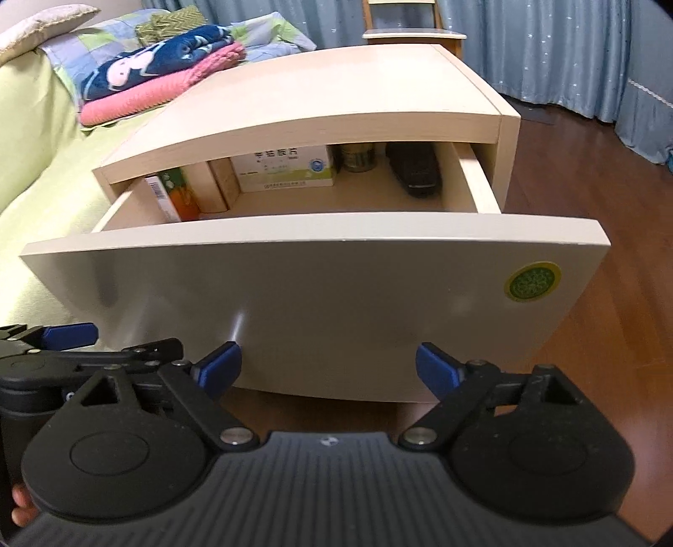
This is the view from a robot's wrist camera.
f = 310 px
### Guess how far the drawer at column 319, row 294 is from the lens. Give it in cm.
11.5cm

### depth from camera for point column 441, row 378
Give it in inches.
4.0in

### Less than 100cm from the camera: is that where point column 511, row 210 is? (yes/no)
yes

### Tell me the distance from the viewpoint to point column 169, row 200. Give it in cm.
31.2cm

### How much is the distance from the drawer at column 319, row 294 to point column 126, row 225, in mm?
262mm

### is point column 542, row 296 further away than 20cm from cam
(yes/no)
no

